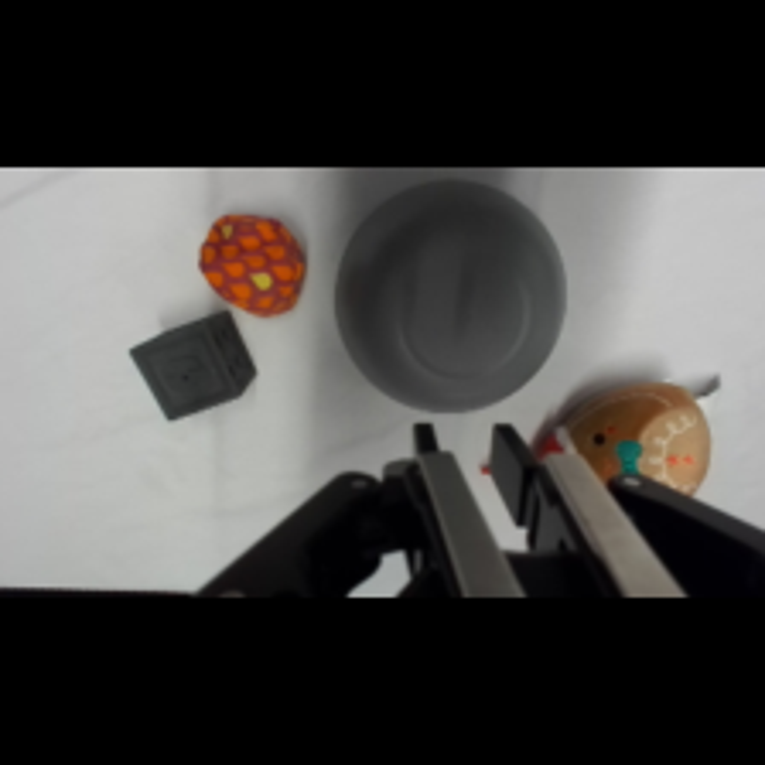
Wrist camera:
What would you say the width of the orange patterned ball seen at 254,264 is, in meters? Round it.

Approx. 0.07 m

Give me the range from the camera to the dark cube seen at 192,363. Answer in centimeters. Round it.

Approx. 28 cm

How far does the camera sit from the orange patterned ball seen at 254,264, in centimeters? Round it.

Approx. 27 cm

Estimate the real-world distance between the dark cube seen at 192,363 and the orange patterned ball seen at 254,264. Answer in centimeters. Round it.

Approx. 8 cm

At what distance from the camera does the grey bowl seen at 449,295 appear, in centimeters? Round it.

Approx. 26 cm

